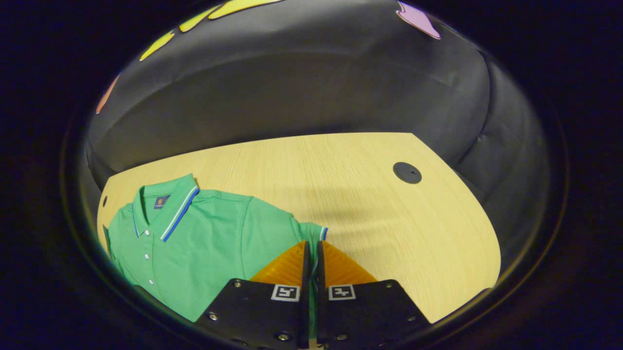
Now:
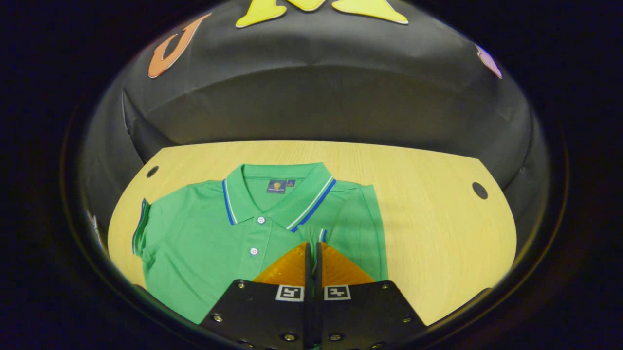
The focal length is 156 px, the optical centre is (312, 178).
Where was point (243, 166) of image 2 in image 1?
[143, 188]
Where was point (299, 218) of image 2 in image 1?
[167, 228]
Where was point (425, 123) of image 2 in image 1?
[313, 101]
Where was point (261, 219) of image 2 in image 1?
[147, 232]
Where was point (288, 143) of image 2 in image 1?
[179, 156]
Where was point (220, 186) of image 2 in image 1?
[131, 207]
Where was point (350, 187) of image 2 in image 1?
[209, 196]
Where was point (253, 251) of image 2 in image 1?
[146, 256]
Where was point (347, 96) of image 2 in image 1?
[210, 98]
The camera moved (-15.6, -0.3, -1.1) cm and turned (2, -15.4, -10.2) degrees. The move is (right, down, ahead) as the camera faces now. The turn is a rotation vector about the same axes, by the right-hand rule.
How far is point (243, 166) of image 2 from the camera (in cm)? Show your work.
Match in image 1: (143, 188)
Lens distortion: too large to triangulate
Estimated depth ≈ 26.0 cm
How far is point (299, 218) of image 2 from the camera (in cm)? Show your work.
Match in image 1: (167, 228)
Lens distortion: too large to triangulate
Estimated depth ≈ 18.9 cm
